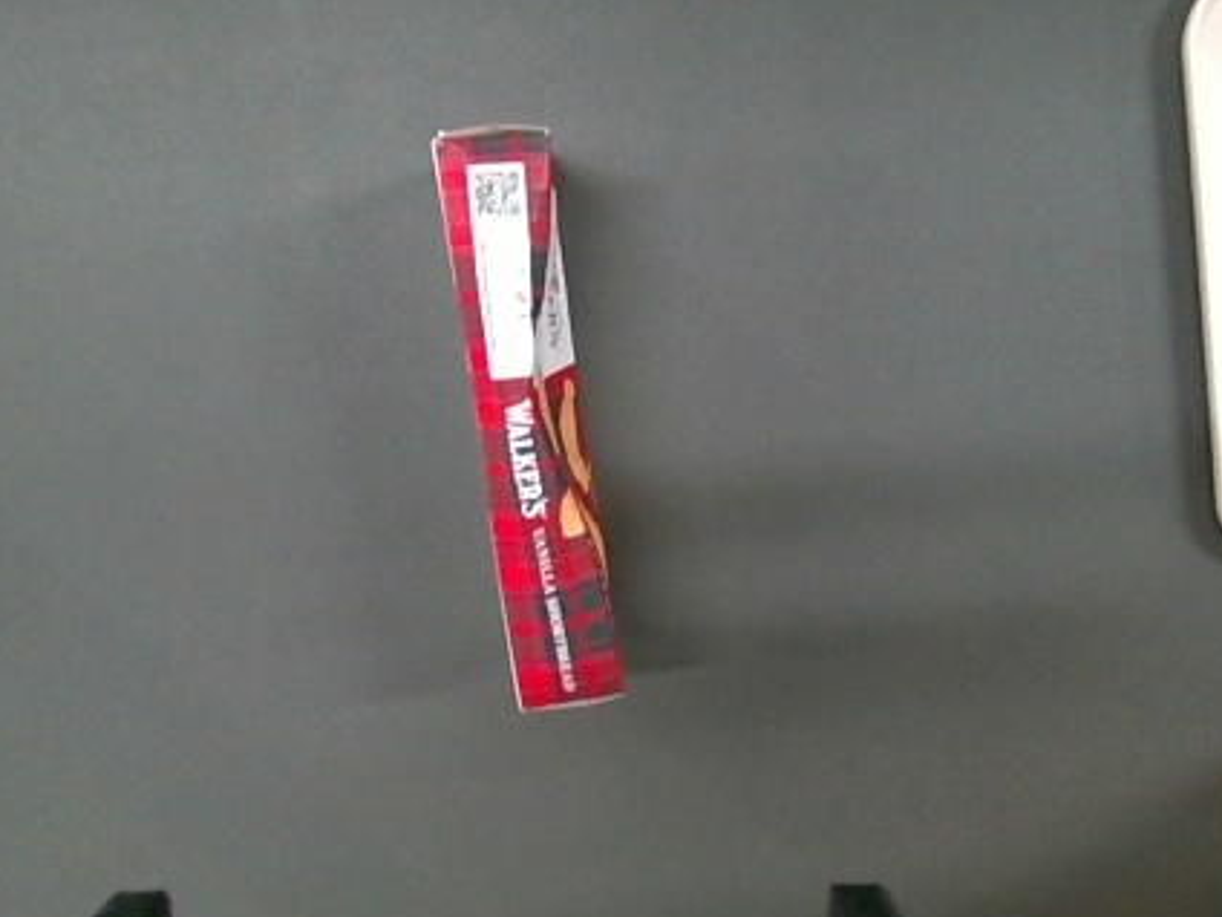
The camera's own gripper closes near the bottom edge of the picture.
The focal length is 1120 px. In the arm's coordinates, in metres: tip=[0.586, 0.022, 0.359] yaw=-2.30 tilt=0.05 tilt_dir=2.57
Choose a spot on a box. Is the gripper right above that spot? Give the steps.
Box: pixel (537, 459)
Spot straight below the gripper: (534, 517)
Gap right in the image ≈ 0.002 m
Gap up in the image ≈ 0.023 m
Image right, in the arm's axes = (cos(yaw), sin(yaw)) = (cos(-2.30), sin(-2.30)) = (-0.666, -0.746)
Image up, in the arm's axes = (-sin(yaw), cos(yaw)) = (0.746, -0.666)
Move = gap right × image right + gap up × image up = 0.002 × (-0.666, -0.746) + 0.023 × (0.746, -0.666) = (0.016, -0.017) m
Goal = tip + move = (0.586, 0.022) + (0.016, -0.017) = (0.602, 0.005) m
Distance to move = √(0.016² + (-0.017)²) = 0.023 m
Lined up (within 0.02 m)? 0.023 ≥ 0.02, so no
